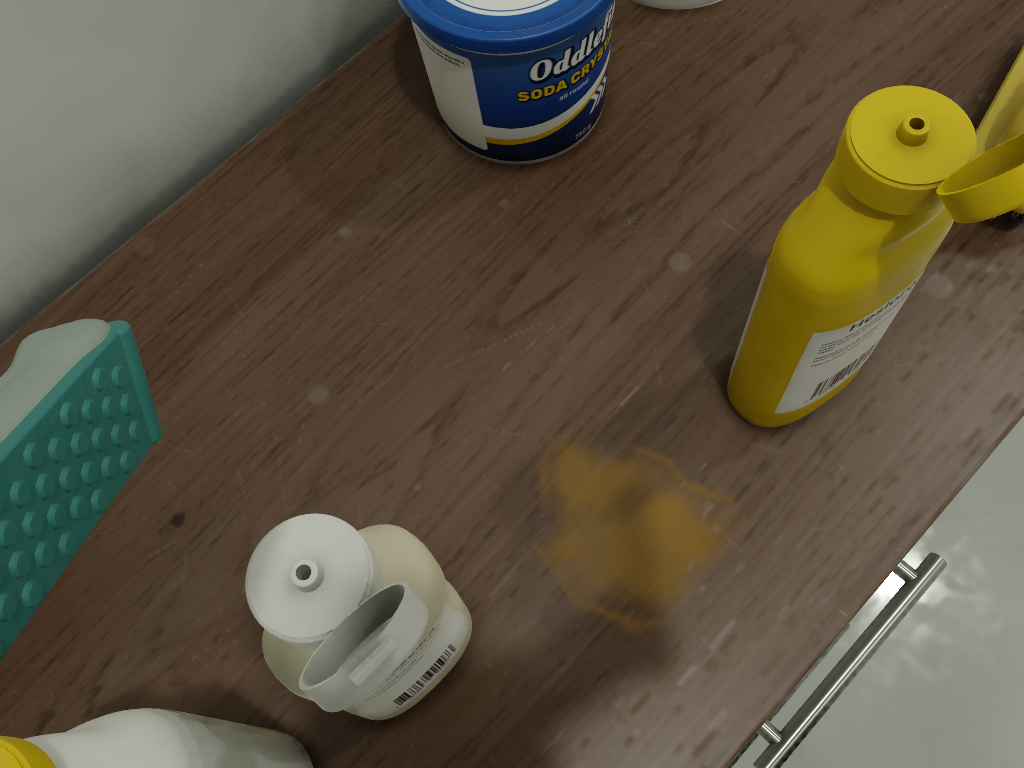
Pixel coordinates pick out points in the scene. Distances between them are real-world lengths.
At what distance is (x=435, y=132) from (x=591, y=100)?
9.6cm

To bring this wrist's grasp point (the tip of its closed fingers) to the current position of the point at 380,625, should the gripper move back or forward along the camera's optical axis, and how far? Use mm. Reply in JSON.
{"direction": "forward", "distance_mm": 155}

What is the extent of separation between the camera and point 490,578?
0.464 metres

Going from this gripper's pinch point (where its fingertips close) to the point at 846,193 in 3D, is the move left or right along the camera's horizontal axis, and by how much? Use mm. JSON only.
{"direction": "right", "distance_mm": 104}

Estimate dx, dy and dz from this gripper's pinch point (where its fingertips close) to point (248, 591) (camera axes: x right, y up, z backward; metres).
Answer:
(-0.089, -0.065, -0.162)

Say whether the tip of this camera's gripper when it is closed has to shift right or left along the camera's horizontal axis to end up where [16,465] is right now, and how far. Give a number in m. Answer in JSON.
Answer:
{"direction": "left", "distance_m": 0.063}

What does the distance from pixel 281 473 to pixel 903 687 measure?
96.2 cm

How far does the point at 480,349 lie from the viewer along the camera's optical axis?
510mm

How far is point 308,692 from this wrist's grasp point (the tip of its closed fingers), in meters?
0.162

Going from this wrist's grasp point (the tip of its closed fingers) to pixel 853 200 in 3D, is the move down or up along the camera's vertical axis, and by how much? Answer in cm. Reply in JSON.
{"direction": "up", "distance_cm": 5.9}

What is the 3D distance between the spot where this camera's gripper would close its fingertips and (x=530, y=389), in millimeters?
370

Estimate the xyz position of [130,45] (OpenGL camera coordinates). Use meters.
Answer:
(-0.192, 0.170, -0.489)

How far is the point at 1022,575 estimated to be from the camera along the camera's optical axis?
4.004 ft

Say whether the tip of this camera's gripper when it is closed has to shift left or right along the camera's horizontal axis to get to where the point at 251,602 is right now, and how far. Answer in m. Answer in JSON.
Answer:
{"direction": "left", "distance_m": 0.088}

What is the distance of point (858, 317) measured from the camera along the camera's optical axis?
376mm

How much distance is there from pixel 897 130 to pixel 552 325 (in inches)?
9.06

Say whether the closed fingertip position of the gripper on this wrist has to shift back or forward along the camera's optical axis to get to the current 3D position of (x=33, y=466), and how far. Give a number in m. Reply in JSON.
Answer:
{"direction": "back", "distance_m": 0.023}

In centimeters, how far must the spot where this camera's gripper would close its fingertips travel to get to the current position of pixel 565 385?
36.9

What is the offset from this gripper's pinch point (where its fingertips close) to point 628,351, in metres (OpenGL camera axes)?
(0.050, 0.014, -0.374)

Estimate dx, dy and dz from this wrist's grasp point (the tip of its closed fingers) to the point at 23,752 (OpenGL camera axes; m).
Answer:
(-0.136, -0.098, -0.121)
